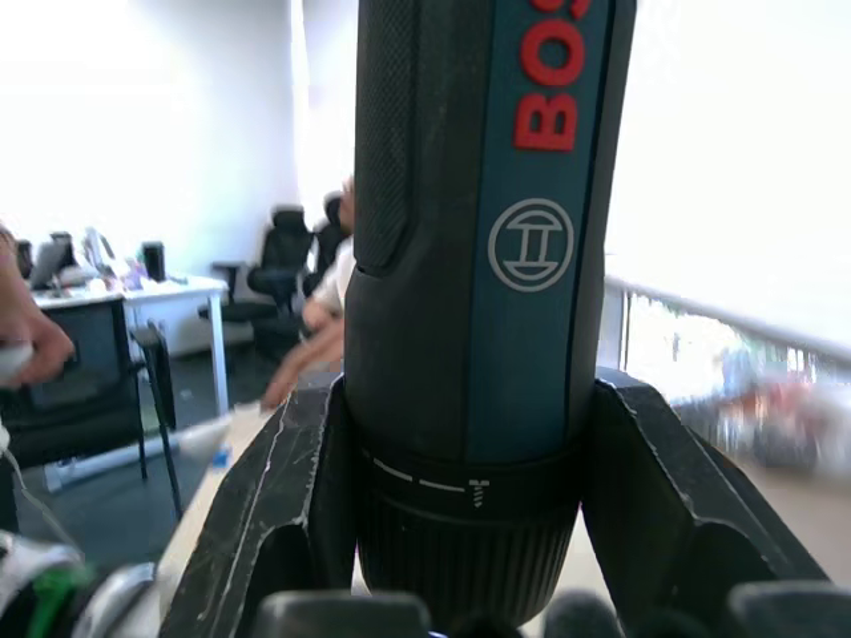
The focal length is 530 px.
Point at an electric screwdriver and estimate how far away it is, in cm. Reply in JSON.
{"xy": [488, 118], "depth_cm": 5.9}
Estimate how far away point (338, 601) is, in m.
0.05
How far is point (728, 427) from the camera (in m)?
0.56
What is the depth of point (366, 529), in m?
0.08
